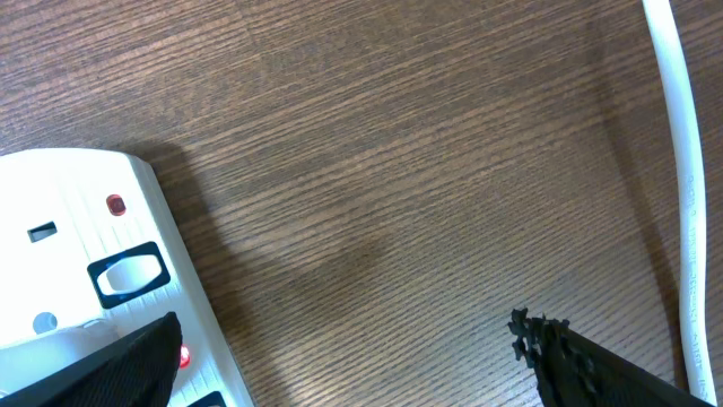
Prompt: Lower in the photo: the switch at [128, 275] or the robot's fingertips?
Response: the robot's fingertips

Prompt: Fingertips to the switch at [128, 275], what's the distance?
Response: around 78 mm

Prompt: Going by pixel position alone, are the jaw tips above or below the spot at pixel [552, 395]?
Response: above

